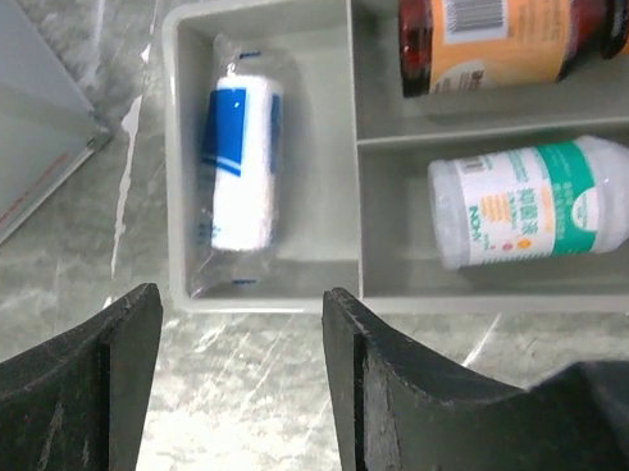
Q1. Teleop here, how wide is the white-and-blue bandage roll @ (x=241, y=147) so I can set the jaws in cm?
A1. 3.5cm

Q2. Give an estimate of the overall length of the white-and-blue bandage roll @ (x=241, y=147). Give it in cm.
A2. 8.0cm

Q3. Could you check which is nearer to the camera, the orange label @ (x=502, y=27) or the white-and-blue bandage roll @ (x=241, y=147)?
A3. the orange label

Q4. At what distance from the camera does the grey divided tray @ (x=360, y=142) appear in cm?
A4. 21.2cm

